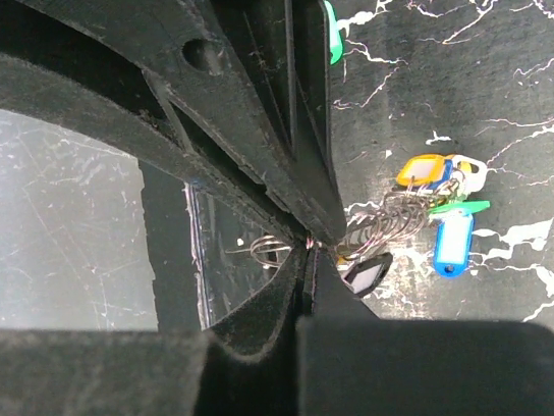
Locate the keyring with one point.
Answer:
(386, 222)

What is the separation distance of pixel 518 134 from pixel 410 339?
0.894ft

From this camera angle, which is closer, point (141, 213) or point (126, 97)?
point (126, 97)

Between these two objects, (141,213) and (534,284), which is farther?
(141,213)

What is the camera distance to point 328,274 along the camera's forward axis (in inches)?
4.48

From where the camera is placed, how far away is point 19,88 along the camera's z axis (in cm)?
9.6

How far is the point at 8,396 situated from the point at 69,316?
47.8 cm

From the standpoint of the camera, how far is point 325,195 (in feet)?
0.450

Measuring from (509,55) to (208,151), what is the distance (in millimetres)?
229

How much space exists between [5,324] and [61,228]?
0.144 metres

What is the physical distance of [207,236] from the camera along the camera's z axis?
0.378 meters

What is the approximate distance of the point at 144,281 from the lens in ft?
1.353

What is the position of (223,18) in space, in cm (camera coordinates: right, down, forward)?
(-1.4, -4.9, 11.7)

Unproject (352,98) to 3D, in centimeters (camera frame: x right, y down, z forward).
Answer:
(5.5, -7.8, 31.0)

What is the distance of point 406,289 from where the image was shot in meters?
0.298

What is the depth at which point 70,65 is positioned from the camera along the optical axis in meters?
0.095

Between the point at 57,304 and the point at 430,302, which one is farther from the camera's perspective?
the point at 57,304

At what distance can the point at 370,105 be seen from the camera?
0.304 m
